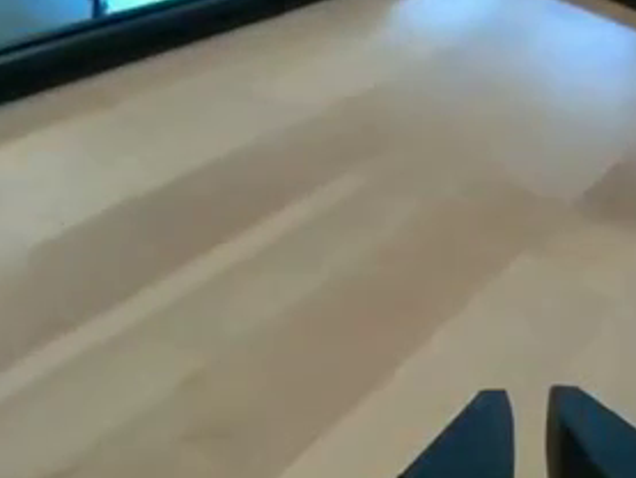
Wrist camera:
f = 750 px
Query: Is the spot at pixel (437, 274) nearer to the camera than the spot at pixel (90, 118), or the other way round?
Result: the spot at pixel (437, 274)
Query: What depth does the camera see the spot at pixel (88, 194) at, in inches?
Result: 13.5 inches
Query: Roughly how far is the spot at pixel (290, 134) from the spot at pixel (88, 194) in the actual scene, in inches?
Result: 4.2 inches
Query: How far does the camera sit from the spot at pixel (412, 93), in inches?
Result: 17.5 inches
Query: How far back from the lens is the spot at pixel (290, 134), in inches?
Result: 15.6 inches
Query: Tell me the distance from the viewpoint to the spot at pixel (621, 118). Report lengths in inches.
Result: 17.6 inches
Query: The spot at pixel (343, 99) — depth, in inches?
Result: 17.0 inches
